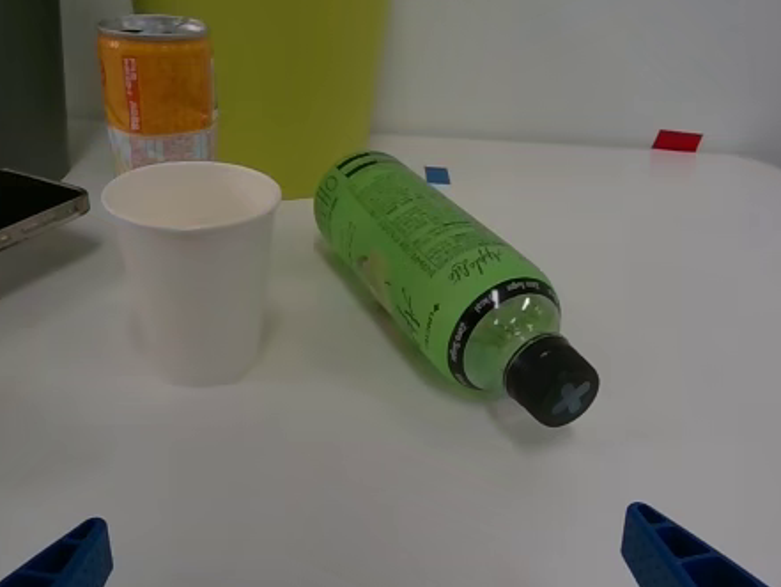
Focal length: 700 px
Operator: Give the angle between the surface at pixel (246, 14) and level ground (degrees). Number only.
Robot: 85
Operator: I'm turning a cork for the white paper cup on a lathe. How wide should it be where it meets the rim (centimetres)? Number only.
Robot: 6.3
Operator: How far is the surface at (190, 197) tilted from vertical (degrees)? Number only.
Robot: 18
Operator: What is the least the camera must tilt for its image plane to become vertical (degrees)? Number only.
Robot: 30
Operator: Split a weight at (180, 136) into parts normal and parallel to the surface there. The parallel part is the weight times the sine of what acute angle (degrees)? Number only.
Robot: 87
